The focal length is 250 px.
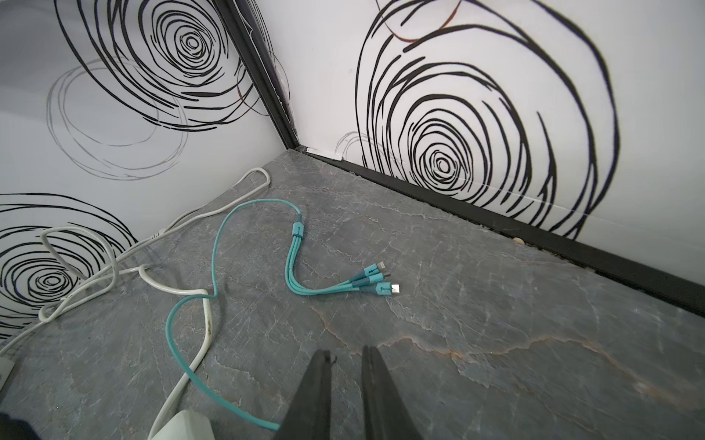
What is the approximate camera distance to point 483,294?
20.3 centimetres

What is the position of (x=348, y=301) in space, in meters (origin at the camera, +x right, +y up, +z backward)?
(0.003, -0.076, -0.242)

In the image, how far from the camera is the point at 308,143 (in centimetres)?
60.0

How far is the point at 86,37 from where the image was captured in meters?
0.403

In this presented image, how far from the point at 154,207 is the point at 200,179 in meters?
0.106

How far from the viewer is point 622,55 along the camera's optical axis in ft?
0.511

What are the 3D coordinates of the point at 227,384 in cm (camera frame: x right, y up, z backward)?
(-10.7, -14.1, -22.3)

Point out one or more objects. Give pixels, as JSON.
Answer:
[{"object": "teal multi-head cable", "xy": [297, 230]}]

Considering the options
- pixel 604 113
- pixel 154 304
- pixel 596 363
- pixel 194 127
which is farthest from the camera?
pixel 194 127

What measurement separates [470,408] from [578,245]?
0.173 meters

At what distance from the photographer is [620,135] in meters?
0.175

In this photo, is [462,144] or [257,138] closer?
[462,144]

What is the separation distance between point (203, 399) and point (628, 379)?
0.309m

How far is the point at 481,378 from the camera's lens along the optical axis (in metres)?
0.165

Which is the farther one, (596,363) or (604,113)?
(604,113)

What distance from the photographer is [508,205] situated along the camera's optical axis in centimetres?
26.9

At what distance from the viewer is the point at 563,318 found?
0.569 ft

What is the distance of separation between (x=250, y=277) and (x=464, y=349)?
24.8cm
